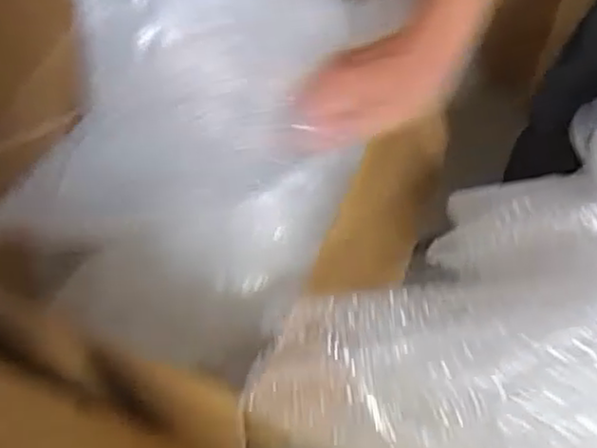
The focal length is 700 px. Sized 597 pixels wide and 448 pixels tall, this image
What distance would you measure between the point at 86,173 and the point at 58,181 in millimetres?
40

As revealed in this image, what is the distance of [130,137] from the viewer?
1.007 meters

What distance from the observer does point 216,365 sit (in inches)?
37.81

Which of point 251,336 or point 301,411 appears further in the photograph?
point 251,336

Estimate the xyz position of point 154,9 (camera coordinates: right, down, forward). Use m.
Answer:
(-0.199, -0.295, 0.975)

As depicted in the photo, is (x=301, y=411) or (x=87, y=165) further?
(x=87, y=165)

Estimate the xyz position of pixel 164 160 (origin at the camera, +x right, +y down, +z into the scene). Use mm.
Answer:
(-193, -90, 1015)

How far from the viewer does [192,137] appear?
1.018m

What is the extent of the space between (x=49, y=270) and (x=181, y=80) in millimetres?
321

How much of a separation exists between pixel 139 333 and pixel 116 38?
41.2 cm

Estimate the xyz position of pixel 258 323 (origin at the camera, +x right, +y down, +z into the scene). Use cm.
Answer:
(-5.7, 14.1, 98.9)

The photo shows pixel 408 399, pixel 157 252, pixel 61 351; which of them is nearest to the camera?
pixel 408 399

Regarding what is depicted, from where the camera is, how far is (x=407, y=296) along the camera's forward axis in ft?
1.912

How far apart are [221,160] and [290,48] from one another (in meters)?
0.187

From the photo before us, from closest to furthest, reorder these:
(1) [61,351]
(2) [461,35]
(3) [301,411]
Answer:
(2) [461,35] < (3) [301,411] < (1) [61,351]

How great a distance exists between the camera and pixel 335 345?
60.6 cm

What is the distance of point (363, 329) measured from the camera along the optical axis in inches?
23.18

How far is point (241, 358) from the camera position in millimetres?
973

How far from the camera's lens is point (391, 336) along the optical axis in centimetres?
57.4

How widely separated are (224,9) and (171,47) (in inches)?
3.88

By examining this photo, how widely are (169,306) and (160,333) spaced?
0.040 metres

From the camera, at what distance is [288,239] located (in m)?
1.018
